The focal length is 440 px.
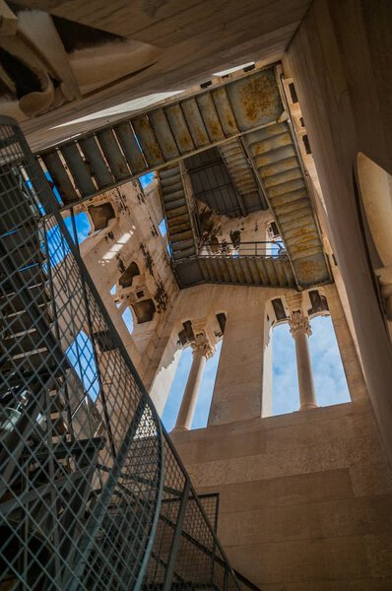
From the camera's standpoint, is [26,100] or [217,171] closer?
[26,100]

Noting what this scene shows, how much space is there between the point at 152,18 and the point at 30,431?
2.94 m

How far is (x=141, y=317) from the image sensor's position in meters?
16.1

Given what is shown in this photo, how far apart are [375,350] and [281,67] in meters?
8.21

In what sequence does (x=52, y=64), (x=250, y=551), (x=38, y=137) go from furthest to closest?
(x=250, y=551) → (x=38, y=137) → (x=52, y=64)

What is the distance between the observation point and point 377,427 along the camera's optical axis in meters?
7.56

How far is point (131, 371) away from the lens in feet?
15.3

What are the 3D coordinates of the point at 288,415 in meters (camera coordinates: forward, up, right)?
(8.94, -2.45, 1.89)

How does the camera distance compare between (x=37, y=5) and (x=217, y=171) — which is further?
(x=217, y=171)

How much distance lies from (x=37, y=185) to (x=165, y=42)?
6.17 feet

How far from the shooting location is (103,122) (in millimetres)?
5957

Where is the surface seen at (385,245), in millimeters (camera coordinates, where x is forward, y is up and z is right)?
(2994, 341, 1301)

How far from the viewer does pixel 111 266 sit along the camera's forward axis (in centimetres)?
1384

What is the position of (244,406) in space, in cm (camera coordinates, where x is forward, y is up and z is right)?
(984, -250, 110)

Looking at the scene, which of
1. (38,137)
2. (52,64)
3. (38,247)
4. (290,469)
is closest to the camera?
(52,64)

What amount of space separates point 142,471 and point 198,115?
8.28 m

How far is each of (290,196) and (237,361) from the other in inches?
216

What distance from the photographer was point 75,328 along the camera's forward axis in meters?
3.53

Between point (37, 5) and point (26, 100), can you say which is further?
point (26, 100)

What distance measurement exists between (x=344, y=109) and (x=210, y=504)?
6187mm

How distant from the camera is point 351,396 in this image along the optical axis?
8875 mm

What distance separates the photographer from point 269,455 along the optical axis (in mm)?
8031

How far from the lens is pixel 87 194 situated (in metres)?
10.0
